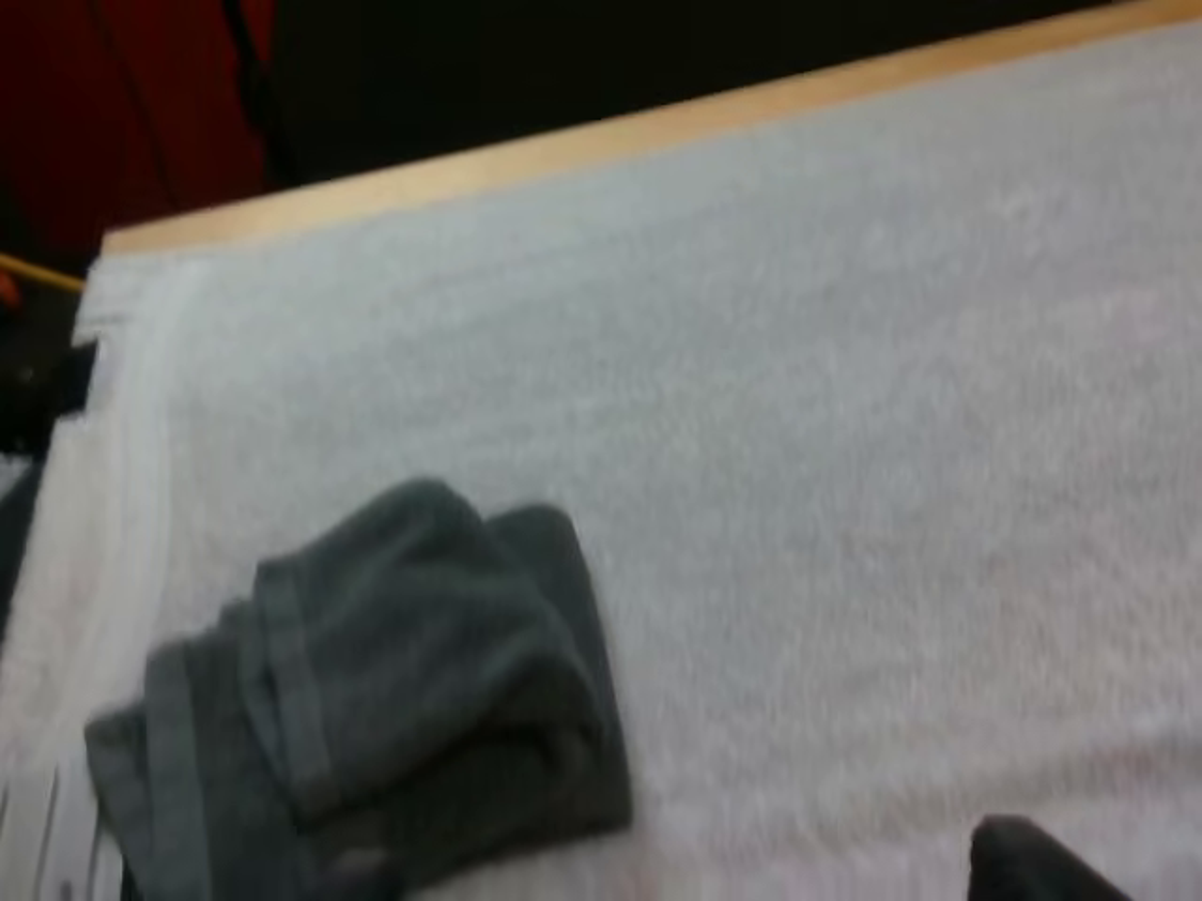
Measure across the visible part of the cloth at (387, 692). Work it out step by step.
True span ≈ 18.7 cm
Edges: (96, 781), (599, 629)
Span in pixels = sqrt((599 - 96)^2 + (781 - 629)^2) = 525 px
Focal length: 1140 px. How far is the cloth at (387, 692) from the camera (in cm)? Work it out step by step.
Depth = focal length * true span / span in pixels = 1140 * 18.7 / 525 = 40.6 cm
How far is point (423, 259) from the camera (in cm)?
58.7
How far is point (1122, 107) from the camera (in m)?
0.595
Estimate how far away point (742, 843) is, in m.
0.372
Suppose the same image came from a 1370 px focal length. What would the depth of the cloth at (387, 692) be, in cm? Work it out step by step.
Depth = focal length * true span / span in pixels = 1370 * 18.7 / 525 = 48.8 cm
